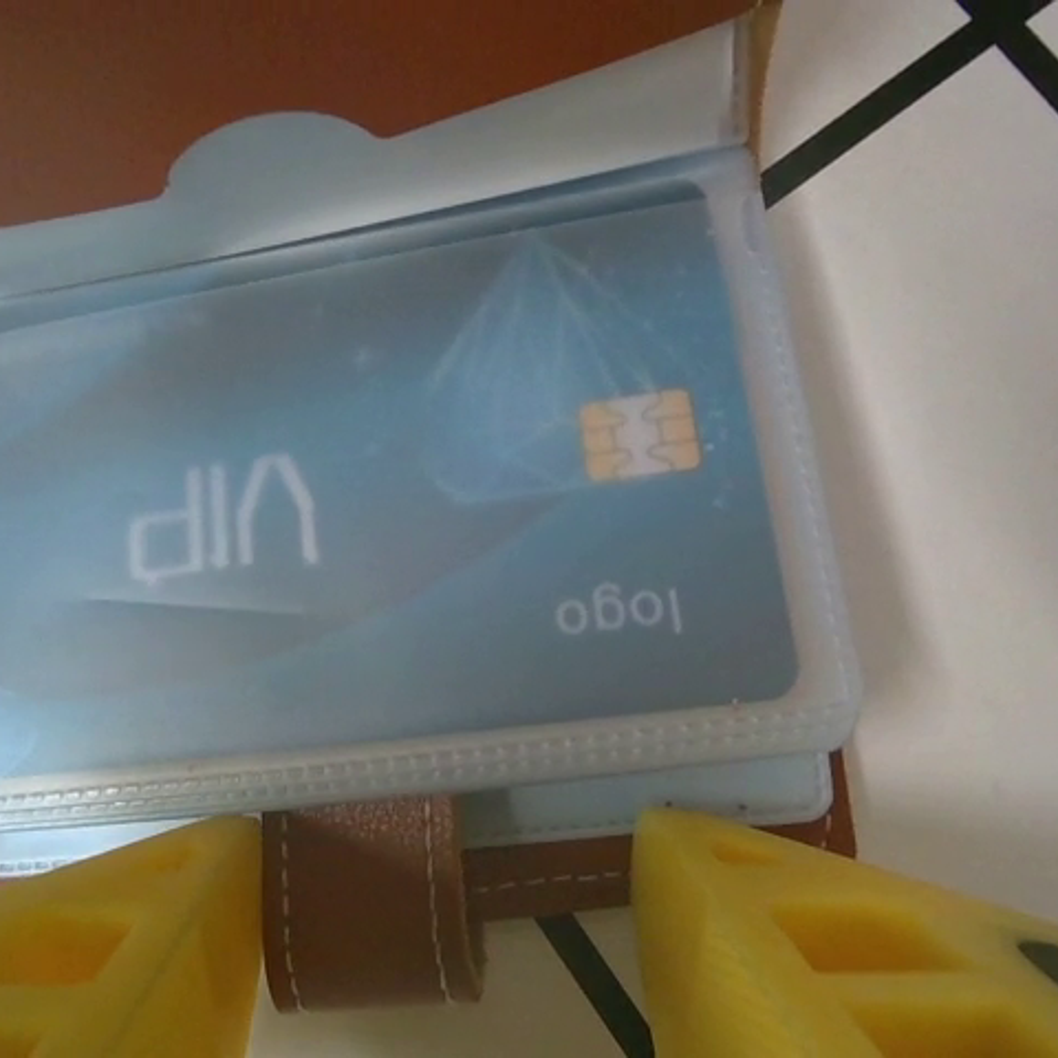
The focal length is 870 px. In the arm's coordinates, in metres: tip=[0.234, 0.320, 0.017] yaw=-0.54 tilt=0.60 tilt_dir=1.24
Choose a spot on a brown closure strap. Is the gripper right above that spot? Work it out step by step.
Brown closure strap: at (375, 904)
Where the gripper would land: (448, 859)
Gap right in the picture ≈ -0.007 m
Gap up in the picture ≈ -0.003 m
Picture right, in the arm's axes = (cos(yaw), sin(yaw)) = (cos(-0.54), sin(-0.54)) = (0.858, -0.514)
Picture up, in the arm's axes = (-sin(yaw), cos(yaw)) = (0.514, 0.858)
Move = gap right × picture right + gap up × picture up = -0.007 × (0.858, -0.514) + (-0.003) × (0.514, 0.858) = (-0.008, 0.001) m
New position = tip + move = (0.234, 0.320) + (-0.008, 0.001) = (0.226, 0.321) m
Distance to move = √((-0.008)² + 0.001²) = 0.008 m
Lined up (within 0.02 m)? 0.008 < 0.02, so yes
